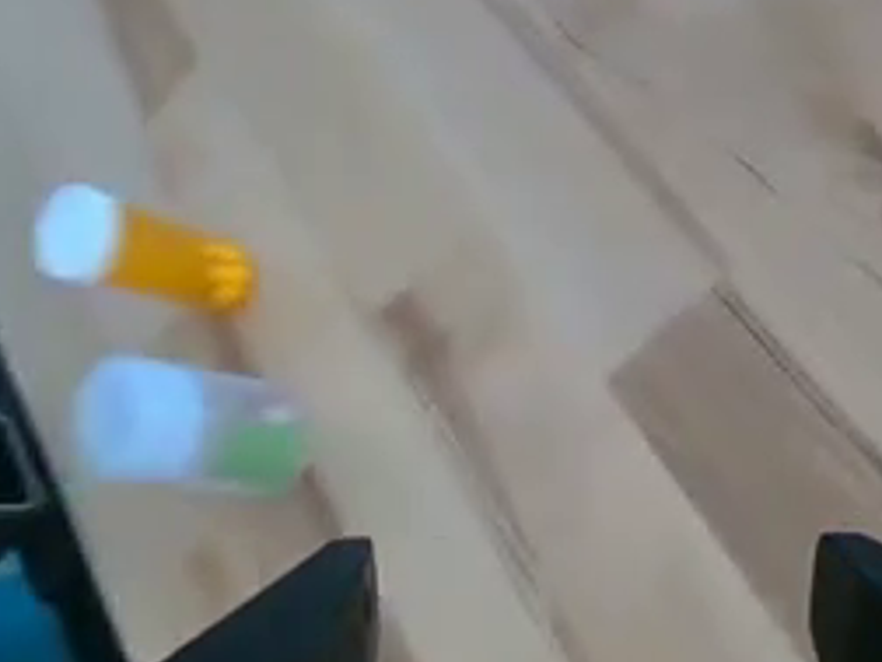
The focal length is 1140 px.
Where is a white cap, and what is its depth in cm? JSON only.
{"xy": [82, 225], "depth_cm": 31.5}
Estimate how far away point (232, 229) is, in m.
0.363
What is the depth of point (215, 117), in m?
0.376
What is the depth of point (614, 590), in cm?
27.9
